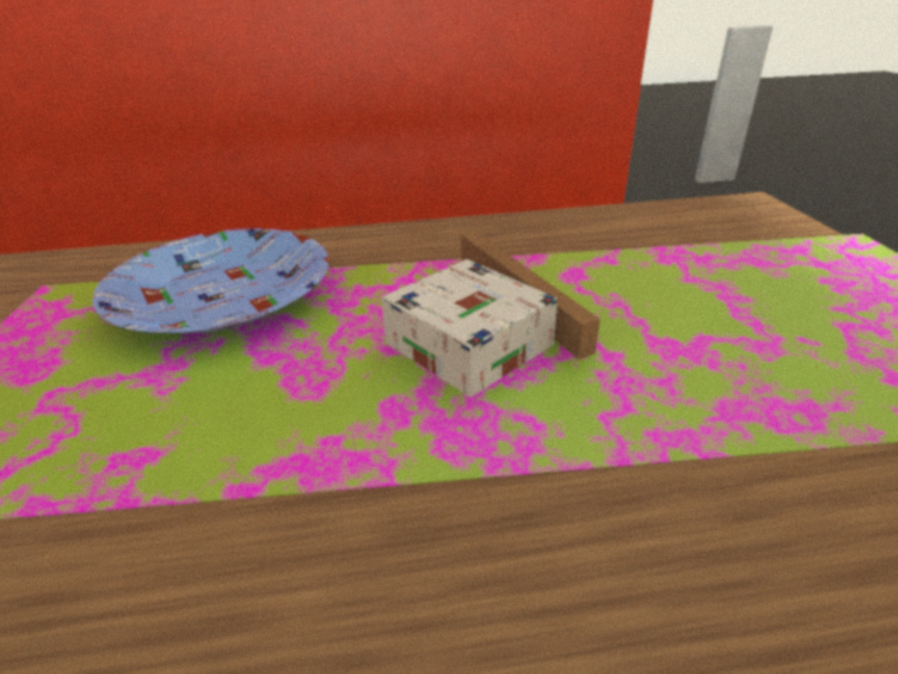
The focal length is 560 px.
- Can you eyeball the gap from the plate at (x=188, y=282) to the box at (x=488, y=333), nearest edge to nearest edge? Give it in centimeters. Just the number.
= 6
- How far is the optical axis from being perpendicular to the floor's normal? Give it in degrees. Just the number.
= 33
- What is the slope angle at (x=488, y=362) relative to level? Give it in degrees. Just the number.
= 90
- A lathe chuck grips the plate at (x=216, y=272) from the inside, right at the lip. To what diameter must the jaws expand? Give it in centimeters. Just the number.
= 14
